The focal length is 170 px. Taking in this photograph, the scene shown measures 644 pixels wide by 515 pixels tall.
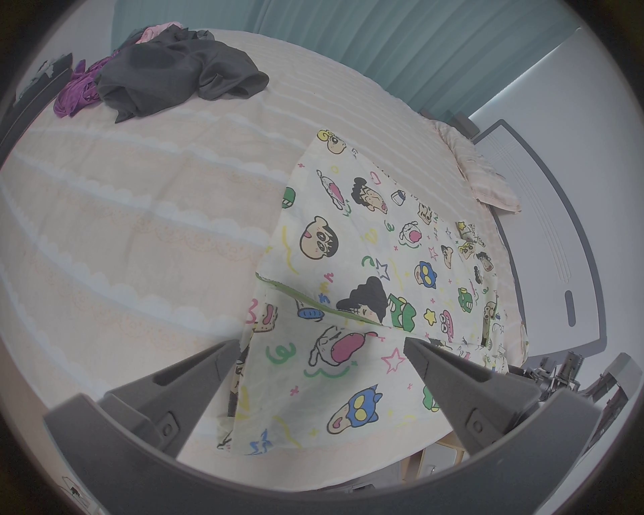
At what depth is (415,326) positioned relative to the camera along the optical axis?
17.7 cm

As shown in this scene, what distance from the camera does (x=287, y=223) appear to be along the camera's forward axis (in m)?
0.155

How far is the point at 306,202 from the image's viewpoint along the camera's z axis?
0.173 m

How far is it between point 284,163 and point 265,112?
0.122 meters

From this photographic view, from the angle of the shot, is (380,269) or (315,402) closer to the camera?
(315,402)

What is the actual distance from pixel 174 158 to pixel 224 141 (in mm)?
61

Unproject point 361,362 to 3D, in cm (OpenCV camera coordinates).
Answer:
(3.4, 8.8, 13.1)

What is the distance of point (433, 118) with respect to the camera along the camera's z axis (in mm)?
1017

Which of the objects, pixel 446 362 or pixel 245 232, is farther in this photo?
pixel 245 232

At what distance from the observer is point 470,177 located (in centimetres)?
59.4

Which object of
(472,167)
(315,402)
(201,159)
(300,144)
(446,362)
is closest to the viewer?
(446,362)

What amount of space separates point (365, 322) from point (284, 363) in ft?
0.250

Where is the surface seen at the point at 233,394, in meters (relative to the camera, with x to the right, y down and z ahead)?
(-0.061, 0.095, 0.094)

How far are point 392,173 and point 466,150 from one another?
0.835m

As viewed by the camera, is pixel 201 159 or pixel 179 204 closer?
pixel 179 204

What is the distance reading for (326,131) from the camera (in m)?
0.208

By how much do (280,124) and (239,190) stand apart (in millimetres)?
144

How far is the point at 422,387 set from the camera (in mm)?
152

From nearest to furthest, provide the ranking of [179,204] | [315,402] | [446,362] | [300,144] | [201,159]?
[446,362] < [315,402] < [179,204] < [201,159] < [300,144]

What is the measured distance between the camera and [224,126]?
17.0 cm

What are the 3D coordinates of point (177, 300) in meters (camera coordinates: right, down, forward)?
(-0.104, 0.031, 0.102)

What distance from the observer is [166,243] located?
0.362 ft

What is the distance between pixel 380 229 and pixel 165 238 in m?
0.228
